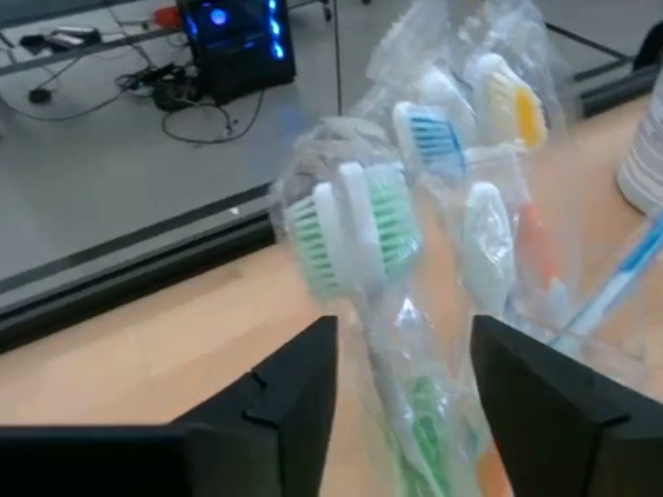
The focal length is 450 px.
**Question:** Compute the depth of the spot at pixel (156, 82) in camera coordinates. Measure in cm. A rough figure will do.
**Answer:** Around 237cm.

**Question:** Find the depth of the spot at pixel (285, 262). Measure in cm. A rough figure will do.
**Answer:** Around 32cm.

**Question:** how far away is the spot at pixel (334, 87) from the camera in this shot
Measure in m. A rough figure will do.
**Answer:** Around 2.31m.

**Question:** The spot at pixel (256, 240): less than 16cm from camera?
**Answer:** Nope.

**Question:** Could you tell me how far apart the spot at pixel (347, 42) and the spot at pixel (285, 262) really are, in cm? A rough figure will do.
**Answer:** Around 267cm.

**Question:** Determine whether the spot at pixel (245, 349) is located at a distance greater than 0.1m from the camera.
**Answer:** Yep.

